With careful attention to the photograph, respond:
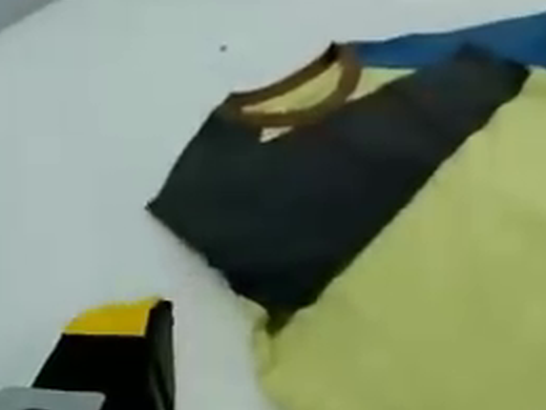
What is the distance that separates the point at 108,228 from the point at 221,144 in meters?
0.12

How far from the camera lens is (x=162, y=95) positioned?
1.486 ft

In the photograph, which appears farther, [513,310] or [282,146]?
[282,146]

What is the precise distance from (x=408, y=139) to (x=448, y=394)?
0.626 feet

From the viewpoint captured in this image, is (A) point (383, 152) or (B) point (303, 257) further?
(A) point (383, 152)

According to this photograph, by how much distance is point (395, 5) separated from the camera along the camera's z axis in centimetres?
48.9

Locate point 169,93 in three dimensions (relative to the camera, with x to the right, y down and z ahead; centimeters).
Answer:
(-11.3, -10.8, 45.2)

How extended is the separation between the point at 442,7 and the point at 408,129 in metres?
0.24

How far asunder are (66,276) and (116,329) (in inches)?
9.65

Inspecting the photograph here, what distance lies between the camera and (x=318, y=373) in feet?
0.74

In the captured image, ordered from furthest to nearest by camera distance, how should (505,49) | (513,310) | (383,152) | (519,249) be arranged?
1. (505,49)
2. (383,152)
3. (519,249)
4. (513,310)

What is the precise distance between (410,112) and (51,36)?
65.2 cm

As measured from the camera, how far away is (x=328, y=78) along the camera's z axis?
39.8cm

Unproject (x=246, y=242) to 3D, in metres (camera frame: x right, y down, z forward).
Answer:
(-0.017, 0.024, 0.285)

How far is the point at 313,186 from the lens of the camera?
0.31 metres

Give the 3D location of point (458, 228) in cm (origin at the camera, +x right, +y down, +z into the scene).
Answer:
(11.3, 1.7, 26.0)

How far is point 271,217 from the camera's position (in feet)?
0.97

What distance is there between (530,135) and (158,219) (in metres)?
0.29

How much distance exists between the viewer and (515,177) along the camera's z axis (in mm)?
272

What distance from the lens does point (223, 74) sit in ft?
1.49

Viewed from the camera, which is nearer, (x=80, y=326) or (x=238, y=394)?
(x=80, y=326)

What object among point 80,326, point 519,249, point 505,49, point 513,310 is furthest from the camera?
point 505,49

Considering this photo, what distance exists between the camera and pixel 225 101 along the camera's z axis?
1.277 feet
